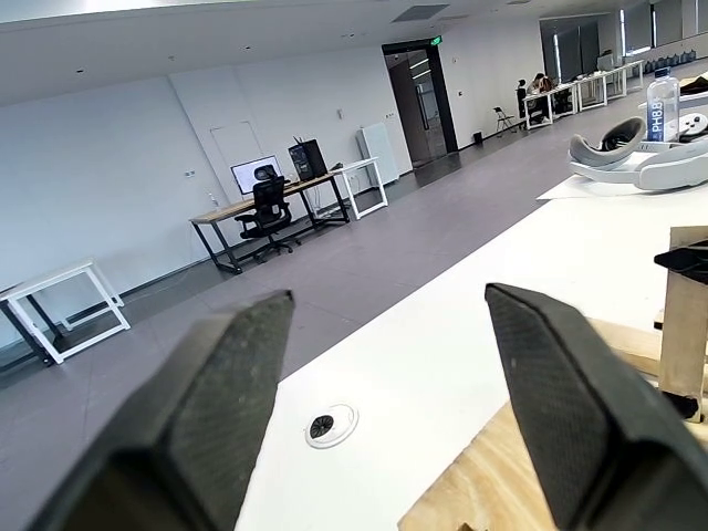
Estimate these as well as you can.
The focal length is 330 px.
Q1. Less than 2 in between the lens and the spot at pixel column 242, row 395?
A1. Nope

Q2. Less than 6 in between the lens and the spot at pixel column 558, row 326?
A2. Yep

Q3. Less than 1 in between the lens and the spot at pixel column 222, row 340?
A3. Nope

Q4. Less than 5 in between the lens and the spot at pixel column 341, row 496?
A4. Nope

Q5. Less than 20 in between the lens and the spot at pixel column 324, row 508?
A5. Yep

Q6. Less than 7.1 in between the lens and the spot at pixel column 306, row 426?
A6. Nope

